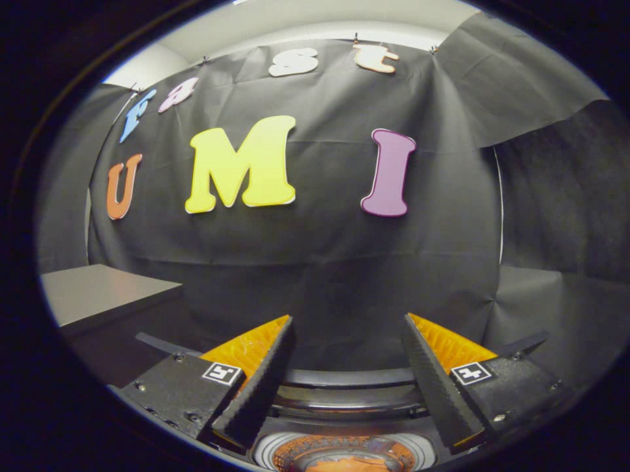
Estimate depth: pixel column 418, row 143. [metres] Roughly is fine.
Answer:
The depth is 0.54 m.
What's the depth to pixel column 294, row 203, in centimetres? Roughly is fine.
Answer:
The depth is 58 cm.
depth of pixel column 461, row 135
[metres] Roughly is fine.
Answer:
Depth: 0.48 m.
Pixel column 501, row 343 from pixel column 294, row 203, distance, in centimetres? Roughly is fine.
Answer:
Approximately 78 cm.
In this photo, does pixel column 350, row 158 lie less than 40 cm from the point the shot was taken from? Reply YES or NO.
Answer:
NO
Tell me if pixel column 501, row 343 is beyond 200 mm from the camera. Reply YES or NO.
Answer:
YES
